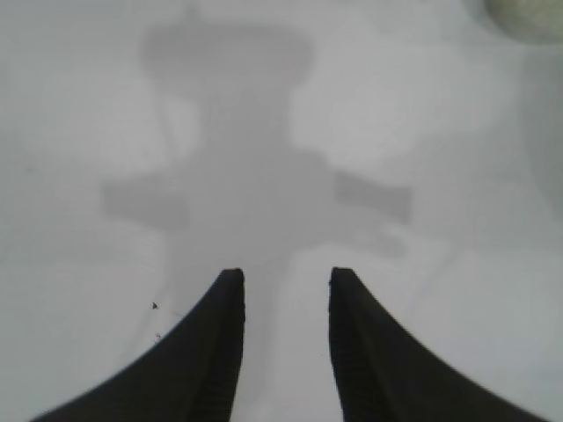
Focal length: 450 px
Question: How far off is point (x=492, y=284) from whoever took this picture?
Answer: Roughly 26.4 centimeters.

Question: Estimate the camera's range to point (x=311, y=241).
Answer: Roughly 26.5 centimeters.

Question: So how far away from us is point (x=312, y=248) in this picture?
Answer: Roughly 26.5 centimeters.

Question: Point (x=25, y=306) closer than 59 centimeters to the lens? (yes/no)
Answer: Yes.

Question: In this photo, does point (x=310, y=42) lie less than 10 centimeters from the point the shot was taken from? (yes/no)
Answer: No.

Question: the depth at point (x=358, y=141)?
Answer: Roughly 25.2 centimeters.

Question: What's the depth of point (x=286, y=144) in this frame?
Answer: Roughly 25.5 centimeters.

